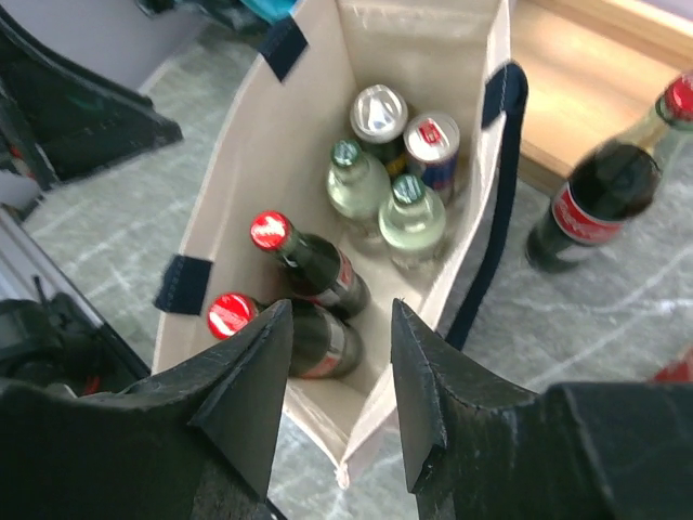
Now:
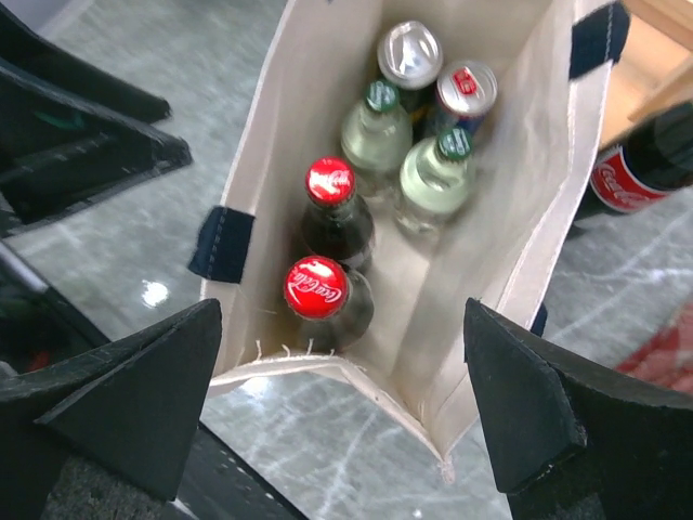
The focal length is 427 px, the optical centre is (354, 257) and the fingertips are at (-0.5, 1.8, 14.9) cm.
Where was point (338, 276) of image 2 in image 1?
[245, 307]
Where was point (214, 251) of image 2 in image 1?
[173, 290]
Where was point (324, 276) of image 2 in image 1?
[233, 306]
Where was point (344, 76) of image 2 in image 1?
[323, 138]
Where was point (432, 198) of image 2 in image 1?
[404, 238]
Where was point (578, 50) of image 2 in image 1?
[486, 105]
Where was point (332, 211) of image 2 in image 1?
[282, 255]
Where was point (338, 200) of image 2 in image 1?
[278, 246]
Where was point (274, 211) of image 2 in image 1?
[243, 257]
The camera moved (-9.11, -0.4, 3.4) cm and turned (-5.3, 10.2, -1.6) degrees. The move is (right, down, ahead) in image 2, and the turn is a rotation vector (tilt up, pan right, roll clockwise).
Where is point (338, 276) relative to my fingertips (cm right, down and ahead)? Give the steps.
Same point in image 1: (245, 307)
Lens distortion: small
Corrected for the turn = (245, 307) rotated by (5.3, -10.2, 1.6) degrees = (159, 265)
Parallax in x = 159 - 338 = -179 px
Pixels from centre = 159 - 354 = -195 px
Depth = (focal length × move right - pixels from centre × move ahead) / parallax = (427 × (-9.11) - (-195) × 3.4) / (-179) = (-3889.97 - (-663)) / (-179) = -3226.97 / (-179) = 18.0 cm
Right of the camera = (x - centre x) × depth / focal length = (338 - 354) × 18.0 / 427 = -0.7 cm
Down from the camera = (y - centre y) × depth / focal length = (276 - 257) × 18.0 / 427 = 0.8 cm
Offset = (right, down, depth) - fingertips = (-0.7, 0.8, 18.0) - (-0.5, 1.8, 14.9) = (-0.2, -1.0, 3.1) cm
Between the fingers? no
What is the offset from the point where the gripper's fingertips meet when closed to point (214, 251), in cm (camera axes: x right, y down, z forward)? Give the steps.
Same point in image 1: (173, 290)
Lens distortion: small
Corrected for the turn = (173, 290) rotated by (5.3, -10.2, 1.6) degrees = (75, 245)
Parallax in x = 75 - 214 = -139 px
Pixels from centre = 75 - 354 = -279 px
Depth = (focal length × move right - pixels from centre × move ahead) / parallax = (427 × (-9.11) - (-279) × 3.4) / (-139) = (-3889.97 - (-948.6)) / (-139) = -2941.37 / (-139) = 21.2 cm
Right of the camera = (x - centre x) × depth / focal length = (214 - 354) × 21.2 / 427 = -7.0 cm
Down from the camera = (y - centre y) × depth / focal length = (251 - 257) × 21.2 / 427 = -0.3 cm
Offset = (right, down, depth) - fingertips = (-7.0, -0.3, 21.2) - (-0.5, 1.8, 14.9) = (-6.5, -2.1, 6.3) cm
Between the fingers? no
